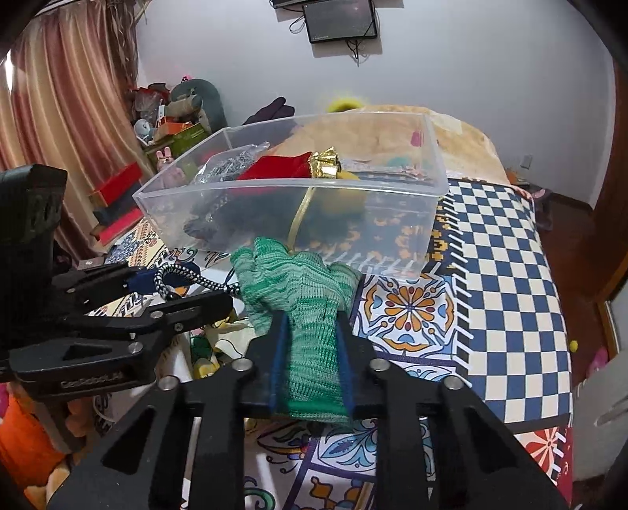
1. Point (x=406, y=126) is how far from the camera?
Close to 211 millimetres.
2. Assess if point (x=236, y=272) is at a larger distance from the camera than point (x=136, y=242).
nope
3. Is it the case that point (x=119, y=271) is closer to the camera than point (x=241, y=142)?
yep
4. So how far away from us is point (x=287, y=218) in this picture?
Maybe 148 millimetres.
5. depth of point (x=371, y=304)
The depth is 150 millimetres.
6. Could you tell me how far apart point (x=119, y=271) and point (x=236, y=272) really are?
I'd say 96 millimetres.
